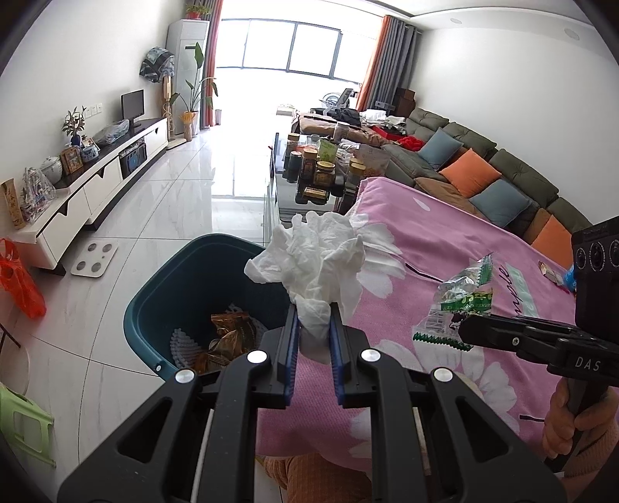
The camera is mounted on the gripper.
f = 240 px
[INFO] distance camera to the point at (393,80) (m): 2.8
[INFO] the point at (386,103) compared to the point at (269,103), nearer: point at (386,103)
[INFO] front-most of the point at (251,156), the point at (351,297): point at (351,297)
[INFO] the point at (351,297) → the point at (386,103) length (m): 3.6
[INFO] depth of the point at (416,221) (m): 0.3
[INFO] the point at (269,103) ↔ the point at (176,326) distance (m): 4.8
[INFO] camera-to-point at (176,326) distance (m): 0.3
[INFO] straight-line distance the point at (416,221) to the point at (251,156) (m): 2.3
